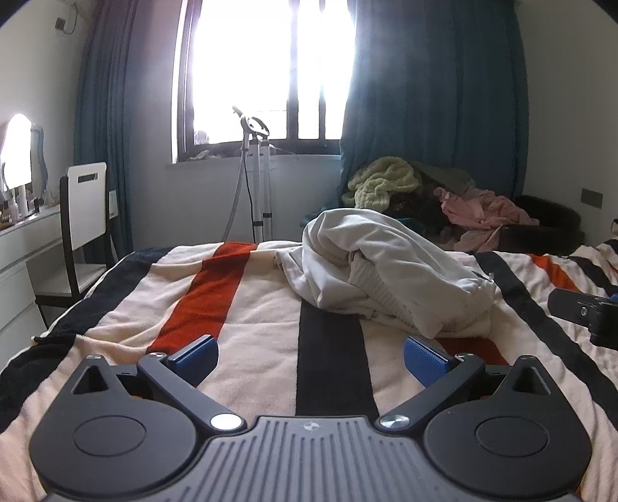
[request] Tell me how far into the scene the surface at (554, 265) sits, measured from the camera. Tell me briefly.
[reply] The surface at (554, 265) appears at a camera distance of 0.59 m.
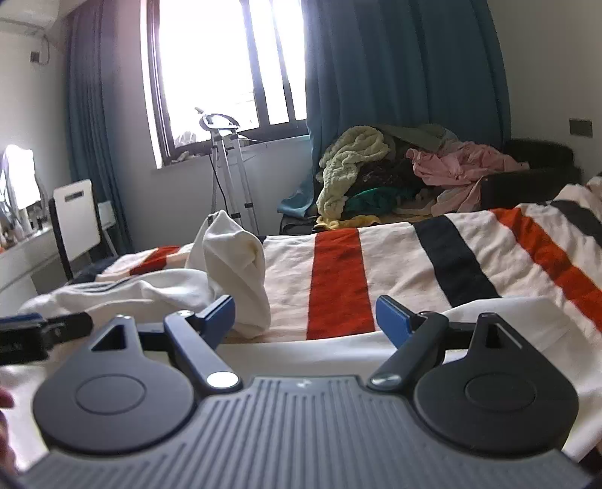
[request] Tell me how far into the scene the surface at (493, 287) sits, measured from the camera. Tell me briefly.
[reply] The surface at (493, 287) appears at a camera distance of 0.35 m.
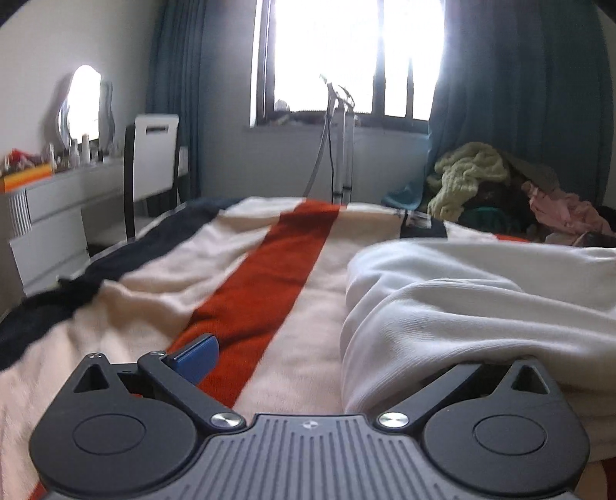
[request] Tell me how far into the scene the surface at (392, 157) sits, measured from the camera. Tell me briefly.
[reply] The surface at (392, 157) appears at a camera distance of 1.50 m.
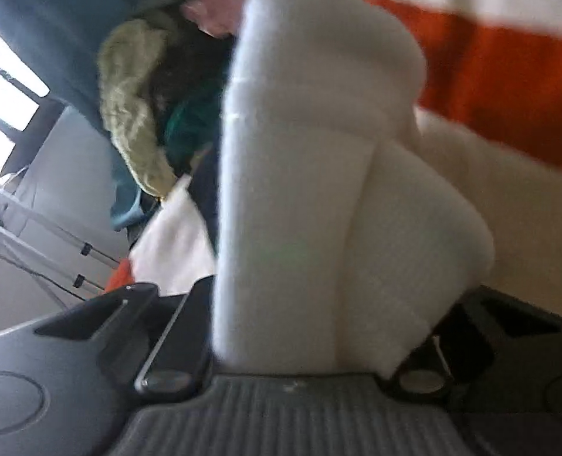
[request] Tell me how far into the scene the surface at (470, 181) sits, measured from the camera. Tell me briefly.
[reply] The surface at (470, 181) appears at a camera distance of 0.22 m.
